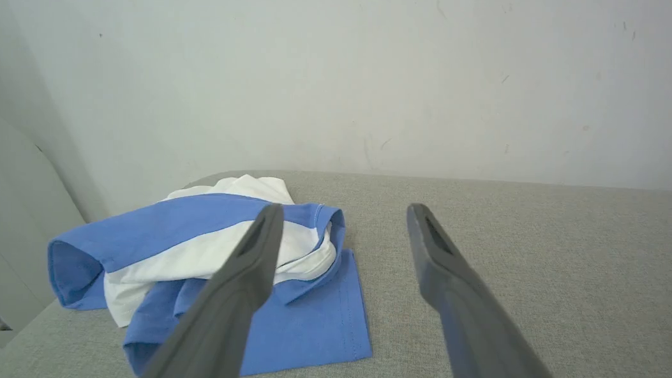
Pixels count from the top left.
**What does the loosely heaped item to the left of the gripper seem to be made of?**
It seems to be made of soft fabric.

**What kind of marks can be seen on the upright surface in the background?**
It has a few small, thin scuffs or scratches scattered across it.

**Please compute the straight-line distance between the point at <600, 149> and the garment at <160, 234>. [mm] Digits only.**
693

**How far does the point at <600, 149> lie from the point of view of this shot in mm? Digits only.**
535

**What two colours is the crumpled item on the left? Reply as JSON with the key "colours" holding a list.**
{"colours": ["blue", "white"]}

